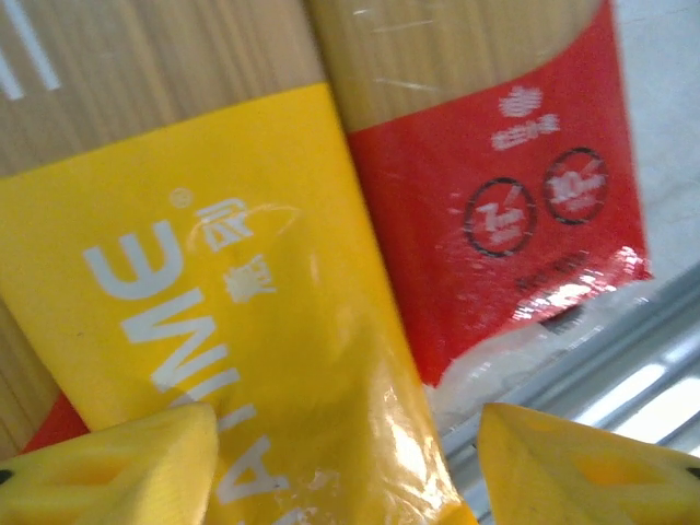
Would the tool's pointing direction hit within 20 millimetres of the yellow spaghetti pack located at x=190, y=259? Answer yes or no. -> No.
Figure out whether the red pack located at x=501, y=190 lies left or right of the hand. -> Right.
What is the forward (approach-axis) distance from the jaw tips to the red pack located at x=501, y=190? A rough figure will do. -> 39 millimetres.
In the wrist cam view, is the red pack located at x=501, y=190 up or down from where the gripper points, and by how much? A rough figure will do. -> Up by 41 millimetres.
